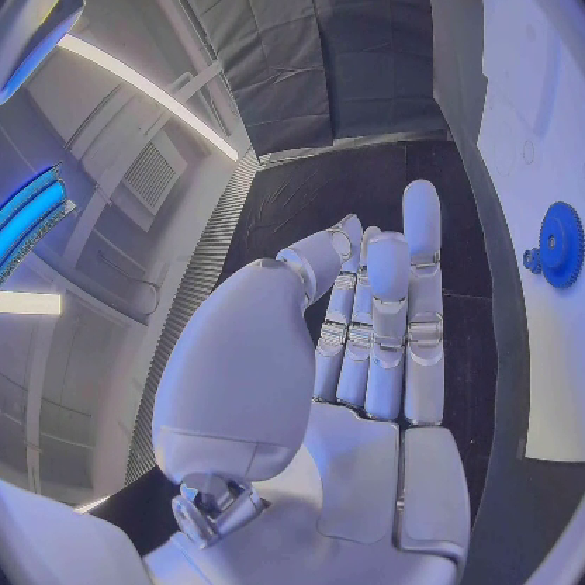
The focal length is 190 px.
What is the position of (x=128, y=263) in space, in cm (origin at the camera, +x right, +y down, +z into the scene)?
(-141.5, -19.7, 130.6)

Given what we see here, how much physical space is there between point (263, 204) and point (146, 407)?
1.387 metres

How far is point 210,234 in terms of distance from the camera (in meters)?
1.312

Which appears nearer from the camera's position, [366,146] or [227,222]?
[366,146]

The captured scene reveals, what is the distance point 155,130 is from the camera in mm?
1084

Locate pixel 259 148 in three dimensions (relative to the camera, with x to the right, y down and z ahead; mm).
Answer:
(-218, -747, 1106)

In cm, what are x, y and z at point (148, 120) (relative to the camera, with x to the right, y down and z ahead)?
(-106.5, -100.4, 96.0)

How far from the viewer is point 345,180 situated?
92.1 centimetres

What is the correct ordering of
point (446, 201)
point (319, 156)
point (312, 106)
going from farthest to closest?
point (319, 156) → point (312, 106) → point (446, 201)

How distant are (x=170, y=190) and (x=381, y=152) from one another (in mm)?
1794

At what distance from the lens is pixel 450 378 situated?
1.524 ft

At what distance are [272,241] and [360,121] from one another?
73.1 centimetres

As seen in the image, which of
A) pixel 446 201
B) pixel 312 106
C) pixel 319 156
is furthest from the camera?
pixel 319 156

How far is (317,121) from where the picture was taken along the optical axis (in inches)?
35.66

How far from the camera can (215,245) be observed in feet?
4.019

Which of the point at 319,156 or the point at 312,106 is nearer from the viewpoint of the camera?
the point at 312,106

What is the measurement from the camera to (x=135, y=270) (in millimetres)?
1334

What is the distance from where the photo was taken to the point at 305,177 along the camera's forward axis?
105.4 centimetres

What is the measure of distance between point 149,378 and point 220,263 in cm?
89.1

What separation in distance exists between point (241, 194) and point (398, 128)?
1.080m

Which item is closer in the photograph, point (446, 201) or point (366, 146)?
point (446, 201)

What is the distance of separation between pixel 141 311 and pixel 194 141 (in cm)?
142.9

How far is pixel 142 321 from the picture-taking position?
1.286m
